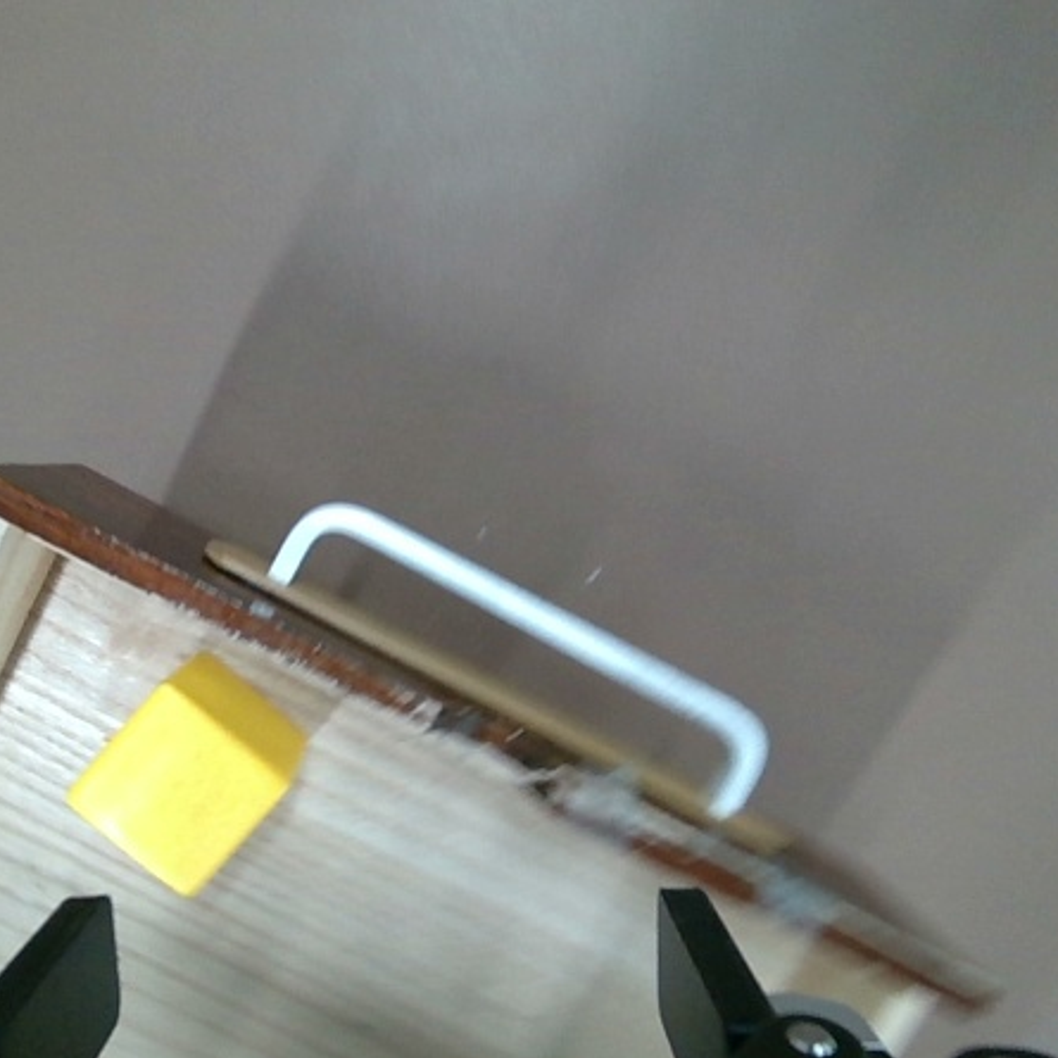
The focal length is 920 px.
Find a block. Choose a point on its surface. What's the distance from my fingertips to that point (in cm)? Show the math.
Where the fingertips would meet: pixel (387, 909), depth: about 16.4 cm
Block: pixel (186, 771), depth: about 27.5 cm
Forward = object depth - fingertip depth = 27.5 - 16.4 = 11.1 cm
Right of the fingertips: about -6.7 cm
Down from the fingertips: about -0.1 cm
Total distance = sqrt(forward^2 + right^2 + down^2) = sqrt(11.1^2 + (-6.7)^2 + (-0.1)^2) = 13.0 cm
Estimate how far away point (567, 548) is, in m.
0.420
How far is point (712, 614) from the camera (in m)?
0.425
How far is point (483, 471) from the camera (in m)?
0.413
